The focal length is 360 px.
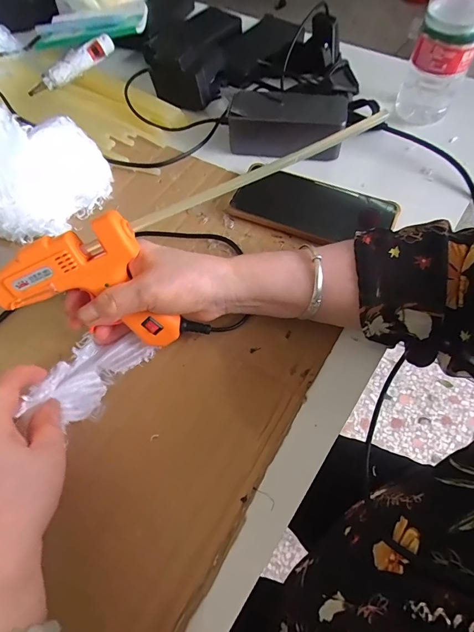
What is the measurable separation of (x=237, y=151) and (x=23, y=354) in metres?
0.330

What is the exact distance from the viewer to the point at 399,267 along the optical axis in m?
0.271

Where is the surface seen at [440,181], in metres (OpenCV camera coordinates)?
(0.232, -0.154, 0.408)

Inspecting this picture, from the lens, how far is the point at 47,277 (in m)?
0.257

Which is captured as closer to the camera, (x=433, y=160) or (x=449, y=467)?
(x=449, y=467)

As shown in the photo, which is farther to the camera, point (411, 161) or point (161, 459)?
point (411, 161)

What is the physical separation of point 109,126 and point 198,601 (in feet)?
1.691

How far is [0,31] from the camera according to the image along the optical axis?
1.888ft

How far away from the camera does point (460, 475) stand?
225mm

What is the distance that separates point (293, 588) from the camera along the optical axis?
347 millimetres

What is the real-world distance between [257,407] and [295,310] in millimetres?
83

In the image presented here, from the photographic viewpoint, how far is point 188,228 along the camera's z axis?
382 mm

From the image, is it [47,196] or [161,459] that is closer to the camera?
[161,459]

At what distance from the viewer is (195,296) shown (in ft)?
0.871

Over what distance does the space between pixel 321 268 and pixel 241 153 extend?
244 millimetres

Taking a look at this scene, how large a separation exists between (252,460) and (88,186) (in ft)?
1.109

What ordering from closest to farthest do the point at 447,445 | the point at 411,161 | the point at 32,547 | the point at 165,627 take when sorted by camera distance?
the point at 32,547, the point at 165,627, the point at 411,161, the point at 447,445

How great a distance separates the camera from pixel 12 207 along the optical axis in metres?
0.361

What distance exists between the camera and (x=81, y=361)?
0.979ft

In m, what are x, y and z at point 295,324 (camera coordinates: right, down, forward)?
(0.052, 0.008, 0.313)

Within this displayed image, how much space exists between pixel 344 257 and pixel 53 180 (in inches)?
12.46

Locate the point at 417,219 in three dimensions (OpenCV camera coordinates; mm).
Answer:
(221, -118, 438)

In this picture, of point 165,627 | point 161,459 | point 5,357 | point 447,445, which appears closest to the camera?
point 165,627
